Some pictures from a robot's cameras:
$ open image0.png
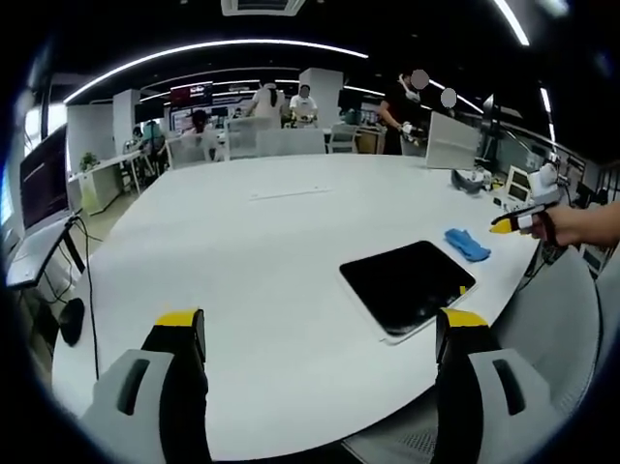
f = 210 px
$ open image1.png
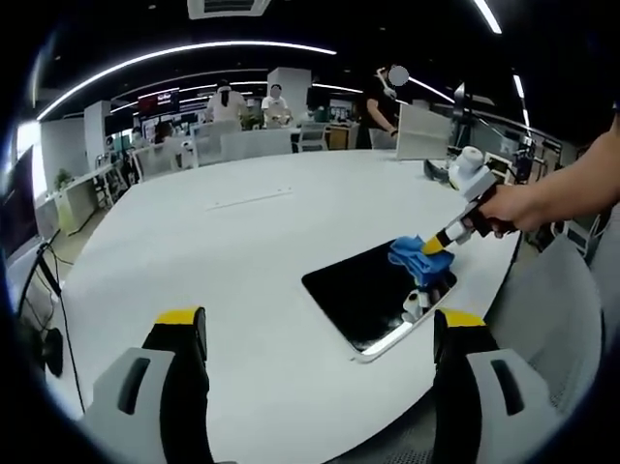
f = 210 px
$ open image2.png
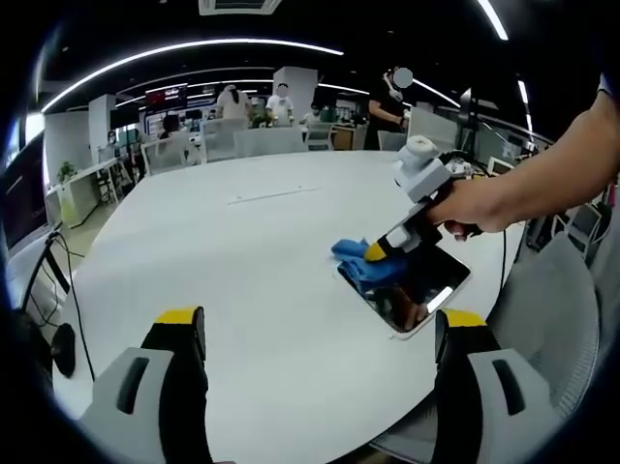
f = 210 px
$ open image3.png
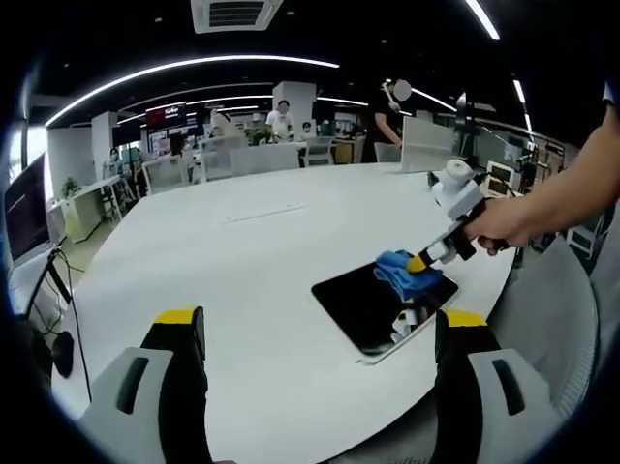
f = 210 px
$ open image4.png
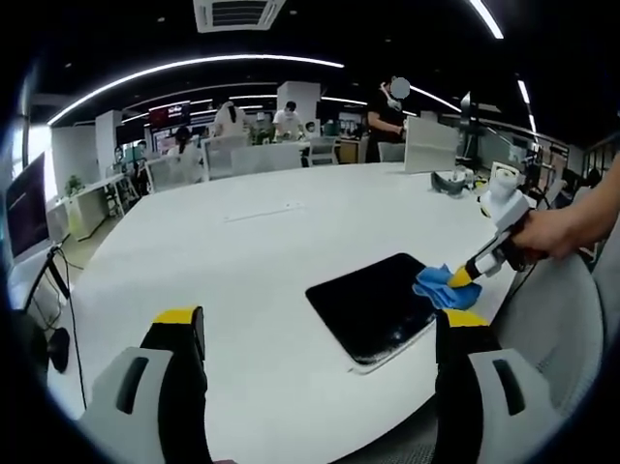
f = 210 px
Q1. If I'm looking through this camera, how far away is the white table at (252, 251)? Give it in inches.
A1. Close to 17 inches.

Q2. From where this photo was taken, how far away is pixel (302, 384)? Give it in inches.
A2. Looks like 7 inches.

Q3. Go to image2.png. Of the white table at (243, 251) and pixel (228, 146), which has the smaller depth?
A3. The white table at (243, 251).

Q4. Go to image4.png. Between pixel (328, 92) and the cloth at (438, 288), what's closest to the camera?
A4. The cloth at (438, 288) sits closer.

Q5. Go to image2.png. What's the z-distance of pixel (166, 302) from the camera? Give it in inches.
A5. About 10 inches.

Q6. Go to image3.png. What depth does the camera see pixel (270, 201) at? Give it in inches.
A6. It's 30 inches away.

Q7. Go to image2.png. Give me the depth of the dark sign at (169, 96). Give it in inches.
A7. 66 inches, roughly.

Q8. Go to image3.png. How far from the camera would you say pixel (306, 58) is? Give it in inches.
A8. 134 inches from the camera.

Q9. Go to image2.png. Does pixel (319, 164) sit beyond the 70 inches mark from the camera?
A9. no

